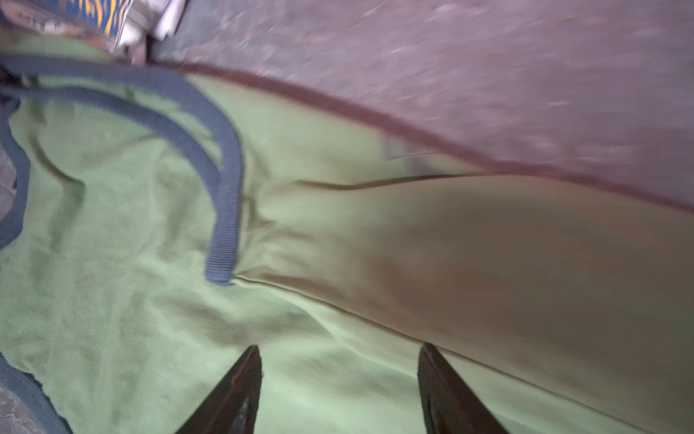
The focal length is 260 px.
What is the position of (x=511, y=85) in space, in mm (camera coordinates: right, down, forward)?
(109, -82, 176)

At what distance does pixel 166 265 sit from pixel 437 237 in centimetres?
19.5

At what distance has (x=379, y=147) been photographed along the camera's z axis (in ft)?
0.592

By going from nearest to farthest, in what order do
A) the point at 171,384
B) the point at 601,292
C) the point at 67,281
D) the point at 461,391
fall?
the point at 461,391 < the point at 601,292 < the point at 171,384 < the point at 67,281

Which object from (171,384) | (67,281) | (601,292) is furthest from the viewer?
(67,281)

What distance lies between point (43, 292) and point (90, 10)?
224 mm

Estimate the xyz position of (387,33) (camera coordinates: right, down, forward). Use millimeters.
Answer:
(30, -129, 193)

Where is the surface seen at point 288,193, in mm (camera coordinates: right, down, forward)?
(-42, -15, 181)

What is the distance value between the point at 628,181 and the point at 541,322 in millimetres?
94

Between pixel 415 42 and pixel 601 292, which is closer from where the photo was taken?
pixel 601 292

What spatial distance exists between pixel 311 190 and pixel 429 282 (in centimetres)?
9.5

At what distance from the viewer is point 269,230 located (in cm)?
17.8

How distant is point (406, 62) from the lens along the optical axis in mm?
188

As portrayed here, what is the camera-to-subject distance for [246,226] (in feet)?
0.594

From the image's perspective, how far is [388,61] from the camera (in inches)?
7.46

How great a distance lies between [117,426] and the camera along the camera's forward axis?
0.178m

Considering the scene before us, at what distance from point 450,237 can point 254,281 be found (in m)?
0.132

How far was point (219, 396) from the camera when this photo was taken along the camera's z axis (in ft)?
0.226

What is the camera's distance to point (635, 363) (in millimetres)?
146

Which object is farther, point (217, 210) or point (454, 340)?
point (217, 210)

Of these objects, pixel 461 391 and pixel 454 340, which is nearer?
pixel 461 391

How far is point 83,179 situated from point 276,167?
173 millimetres

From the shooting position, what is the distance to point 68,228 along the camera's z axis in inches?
8.06
